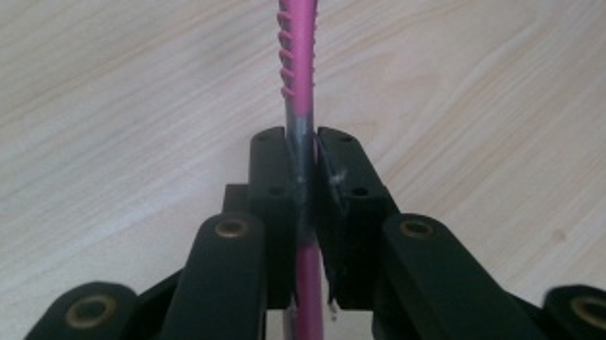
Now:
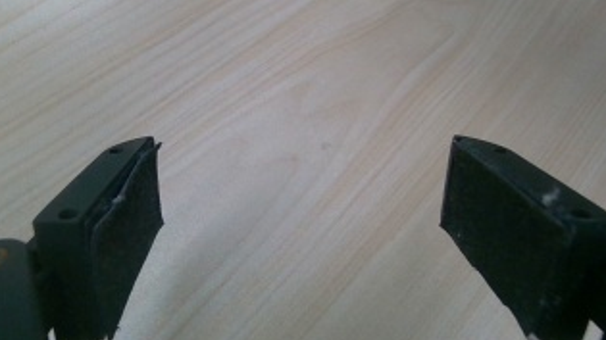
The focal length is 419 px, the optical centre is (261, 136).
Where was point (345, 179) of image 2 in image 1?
[418, 148]
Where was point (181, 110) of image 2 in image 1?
[274, 64]
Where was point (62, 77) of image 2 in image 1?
[165, 19]
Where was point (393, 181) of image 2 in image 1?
[462, 156]
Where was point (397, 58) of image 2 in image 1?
[478, 38]
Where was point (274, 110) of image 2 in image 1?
[359, 75]
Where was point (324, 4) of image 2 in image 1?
out of view
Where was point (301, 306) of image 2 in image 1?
hidden
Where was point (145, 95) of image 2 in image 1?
[241, 45]
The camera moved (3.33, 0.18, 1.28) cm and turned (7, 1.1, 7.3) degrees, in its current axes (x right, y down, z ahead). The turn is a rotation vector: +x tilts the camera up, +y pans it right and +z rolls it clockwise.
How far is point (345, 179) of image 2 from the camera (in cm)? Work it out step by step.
Match in image 1: (418, 148)
Lens distortion: small
Without the rotation = (418, 148) rotated by (-7, -1.1, -7.3) degrees = (414, 180)
Shift in x = 414 - 345 = 69 px
Pixels from centre = 414 - 261 = 153 px
Depth = (focal length × move right - pixels from centre × move ahead) / shift = (419 × 3.33 - 153 × 1.28) / 69 = (1395.27 - 195.84) / 69 = 1199.43 / 69 = 17.4 cm
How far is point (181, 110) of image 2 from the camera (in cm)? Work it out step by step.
Match in image 1: (274, 64)
Lens distortion: small
Without the rotation = (274, 64) rotated by (-7, -1.1, -7.3) degrees = (260, 115)
Shift in x = 260 - 181 = 79 px
Pixels from centre = 260 - 261 = -1 px
Depth = (focal length × move right - pixels from centre × move ahead) / shift = (419 × 3.33 - (-1) × 1.28) / 79 = (1395.27 - (-1.28)) / 79 = 1396.55 / 79 = 17.7 cm
